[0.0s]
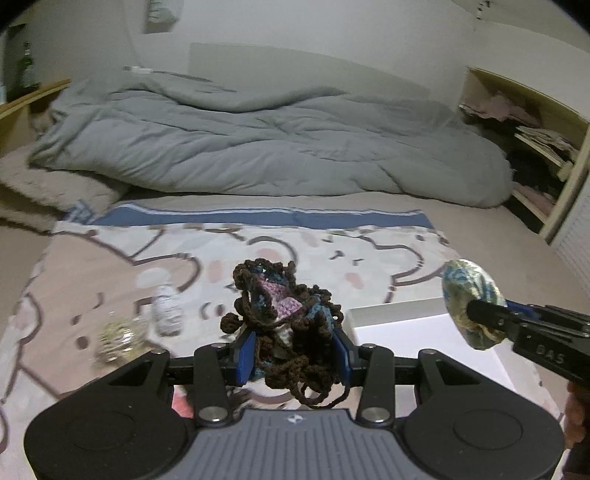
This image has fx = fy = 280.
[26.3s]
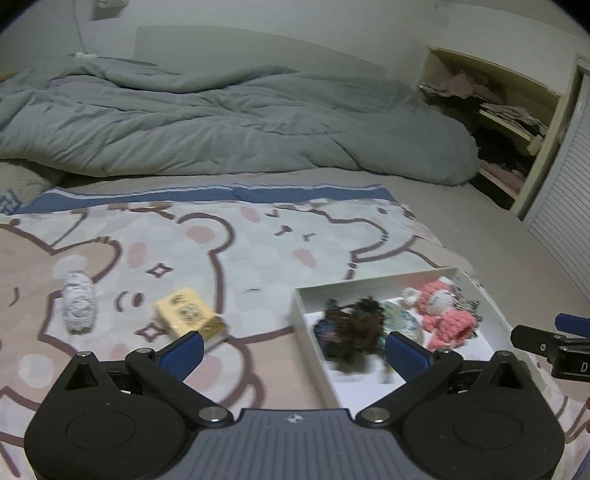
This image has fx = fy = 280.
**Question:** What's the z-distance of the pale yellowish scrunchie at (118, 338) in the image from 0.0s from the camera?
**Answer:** 31.4 cm.

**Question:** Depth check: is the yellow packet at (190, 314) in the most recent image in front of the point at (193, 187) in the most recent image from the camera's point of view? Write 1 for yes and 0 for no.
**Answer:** 1

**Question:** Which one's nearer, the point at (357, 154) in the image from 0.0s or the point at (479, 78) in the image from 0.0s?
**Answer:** The point at (357, 154) in the image from 0.0s.

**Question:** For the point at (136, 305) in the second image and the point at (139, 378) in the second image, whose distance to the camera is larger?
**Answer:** The point at (136, 305) in the second image.

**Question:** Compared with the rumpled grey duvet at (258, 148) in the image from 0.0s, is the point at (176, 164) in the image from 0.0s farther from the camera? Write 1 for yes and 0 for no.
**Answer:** 0

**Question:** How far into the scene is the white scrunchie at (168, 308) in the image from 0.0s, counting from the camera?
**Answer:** 36.8 cm.

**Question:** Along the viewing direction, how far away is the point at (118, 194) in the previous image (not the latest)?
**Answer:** 60.4 cm.

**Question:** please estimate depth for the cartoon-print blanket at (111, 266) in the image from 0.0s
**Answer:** 43.5 cm.

